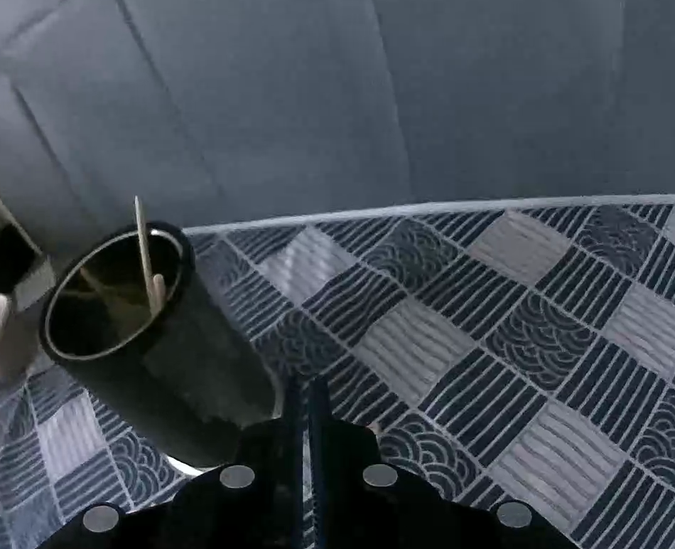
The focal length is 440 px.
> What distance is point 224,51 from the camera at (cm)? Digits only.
33.9
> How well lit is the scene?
The scene is dim, with a cool bluish-grey cast.
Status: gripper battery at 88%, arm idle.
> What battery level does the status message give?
88%
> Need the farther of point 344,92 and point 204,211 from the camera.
point 204,211
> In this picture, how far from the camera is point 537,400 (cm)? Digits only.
29.3
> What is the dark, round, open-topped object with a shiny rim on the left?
A dark cylindrical cup
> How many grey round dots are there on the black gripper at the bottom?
Four
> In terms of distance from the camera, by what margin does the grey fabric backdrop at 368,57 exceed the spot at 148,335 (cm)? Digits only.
13.3
